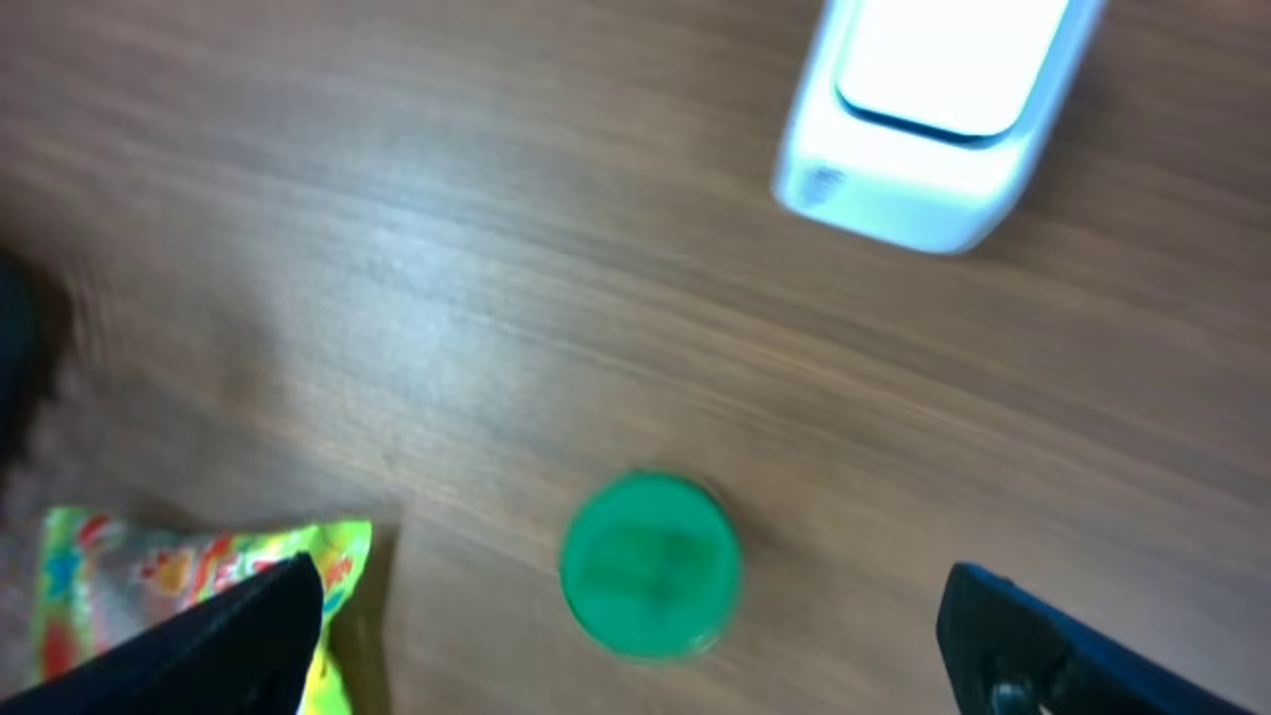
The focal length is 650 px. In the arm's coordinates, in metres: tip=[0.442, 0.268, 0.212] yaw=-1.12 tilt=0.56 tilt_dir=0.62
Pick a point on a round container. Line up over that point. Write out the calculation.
Round container: at (650, 555)
Going straight down, the gripper lands at: (670, 499)
Gap right in the image: about -0.006 m
Gap up in the image: about -0.020 m
Image right, in the arm's axes = (cos(yaw), sin(yaw)) = (cos(-1.12), sin(-1.12)) = (0.436, -0.900)
Image up, in the arm's axes = (-sin(yaw), cos(yaw)) = (0.900, 0.436)
Move = gap right * image right + gap up * image up = -0.006 * (0.436, -0.900) + (-0.020) * (0.900, 0.436) = (-0.021, -0.003) m
Target = tip + move = (0.442, 0.268) + (-0.021, -0.003) = (0.421, 0.265) m
Distance to move = sqrt((-0.021)^2 + (-0.003)^2) = 0.021 m
Lined up already (within 0.02 m)? 0.021 >= 0.02, so no
